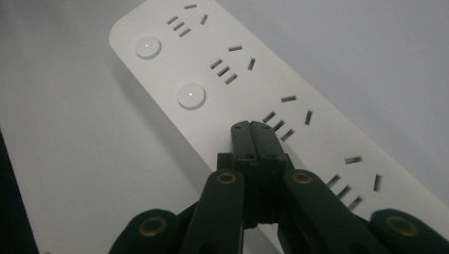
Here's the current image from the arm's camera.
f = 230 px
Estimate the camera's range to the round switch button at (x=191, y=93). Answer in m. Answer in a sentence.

The round switch button at (x=191, y=93) sits about 0.122 m away.

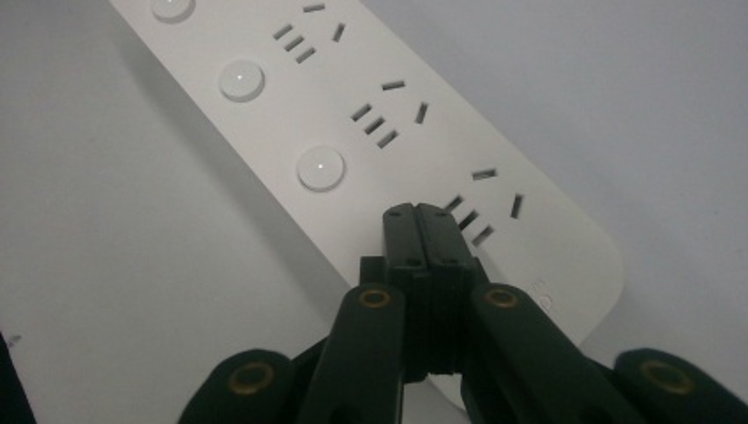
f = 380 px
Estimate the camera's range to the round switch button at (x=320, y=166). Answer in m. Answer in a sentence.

The round switch button at (x=320, y=166) sits about 0.120 m away.

